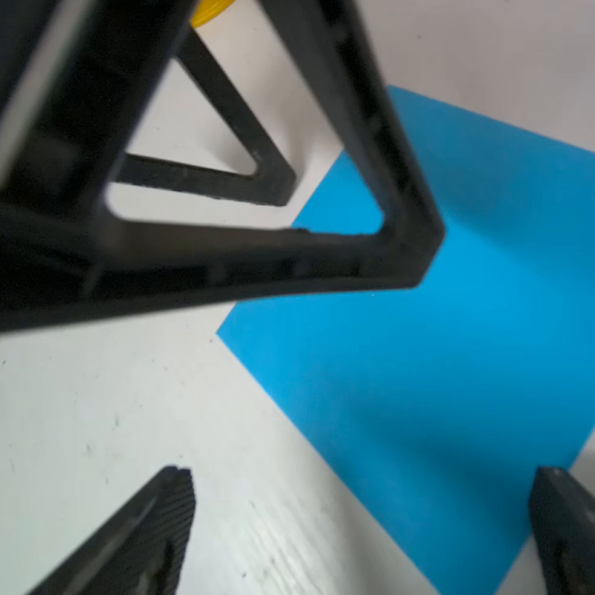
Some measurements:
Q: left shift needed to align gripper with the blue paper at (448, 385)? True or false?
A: False.
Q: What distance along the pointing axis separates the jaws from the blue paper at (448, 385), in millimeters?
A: 26 millimeters.
